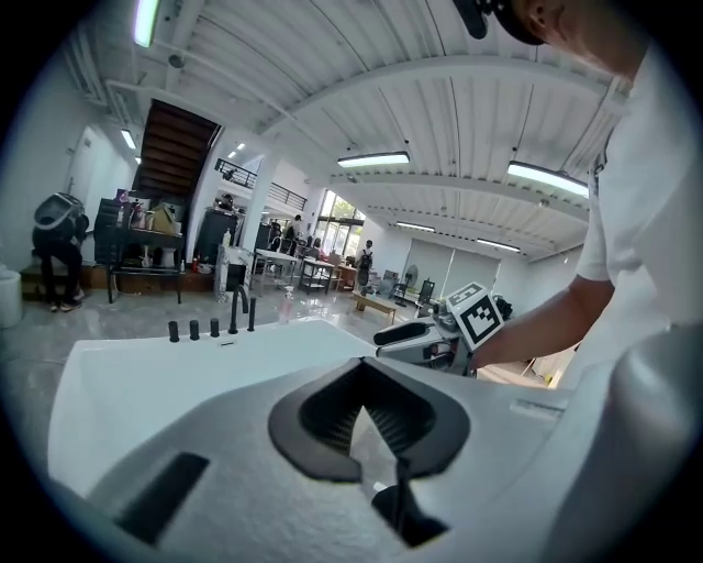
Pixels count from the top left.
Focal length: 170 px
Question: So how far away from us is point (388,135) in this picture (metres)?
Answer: roughly 1.89 metres

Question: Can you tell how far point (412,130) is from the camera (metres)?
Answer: roughly 1.65 metres

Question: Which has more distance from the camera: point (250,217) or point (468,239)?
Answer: point (468,239)

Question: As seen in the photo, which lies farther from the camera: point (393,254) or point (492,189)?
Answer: point (393,254)

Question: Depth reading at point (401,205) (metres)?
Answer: roughly 4.31 metres

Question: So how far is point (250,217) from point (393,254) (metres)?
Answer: roughly 4.01 metres

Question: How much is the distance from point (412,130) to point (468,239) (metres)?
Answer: roughly 3.76 metres

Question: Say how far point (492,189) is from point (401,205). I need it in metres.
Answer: roughly 2.57 metres

